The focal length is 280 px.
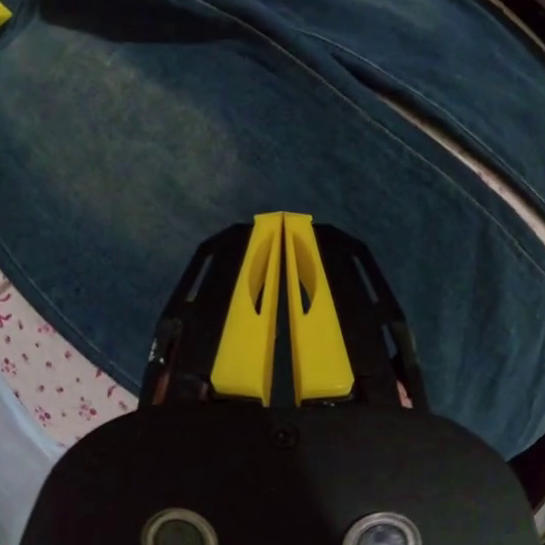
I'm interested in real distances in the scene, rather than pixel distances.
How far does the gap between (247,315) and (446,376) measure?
183mm

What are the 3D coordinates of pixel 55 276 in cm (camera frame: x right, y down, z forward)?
(-14.9, 0.9, 16.3)

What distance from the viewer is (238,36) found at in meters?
0.16

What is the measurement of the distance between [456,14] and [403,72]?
140 mm

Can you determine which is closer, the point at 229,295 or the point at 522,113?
the point at 229,295

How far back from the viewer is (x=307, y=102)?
0.17m

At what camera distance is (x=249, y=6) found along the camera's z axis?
5.75 inches

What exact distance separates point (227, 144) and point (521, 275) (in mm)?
254

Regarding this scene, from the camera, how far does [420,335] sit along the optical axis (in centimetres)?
17.9

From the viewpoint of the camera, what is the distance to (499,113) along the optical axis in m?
0.18

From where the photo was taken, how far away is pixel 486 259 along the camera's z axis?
180 mm

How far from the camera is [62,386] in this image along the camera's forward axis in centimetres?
17.2

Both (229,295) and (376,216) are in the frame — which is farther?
(376,216)

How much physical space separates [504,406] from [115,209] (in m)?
0.35

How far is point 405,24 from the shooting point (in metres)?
0.17

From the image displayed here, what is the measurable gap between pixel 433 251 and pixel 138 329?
20.1 cm

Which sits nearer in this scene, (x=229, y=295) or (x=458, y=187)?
(x=229, y=295)

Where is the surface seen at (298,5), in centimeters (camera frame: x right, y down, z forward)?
(2.0, -21.4, 16.2)

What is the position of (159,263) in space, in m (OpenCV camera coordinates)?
(-0.069, -0.004, 0.166)

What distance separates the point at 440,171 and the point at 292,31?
152 mm

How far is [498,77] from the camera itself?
6.99 inches
